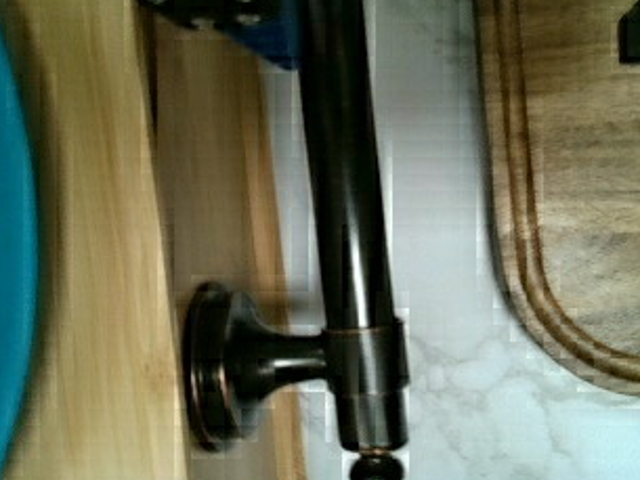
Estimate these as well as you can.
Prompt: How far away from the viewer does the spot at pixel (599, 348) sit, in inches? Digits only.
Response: 9.8

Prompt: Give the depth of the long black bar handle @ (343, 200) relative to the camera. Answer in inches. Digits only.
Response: 7.4

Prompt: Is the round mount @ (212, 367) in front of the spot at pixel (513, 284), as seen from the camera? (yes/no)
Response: yes

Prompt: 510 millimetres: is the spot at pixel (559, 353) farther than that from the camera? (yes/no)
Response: no

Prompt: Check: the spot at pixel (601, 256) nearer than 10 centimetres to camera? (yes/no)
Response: no

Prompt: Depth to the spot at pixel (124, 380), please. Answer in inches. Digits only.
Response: 6.3

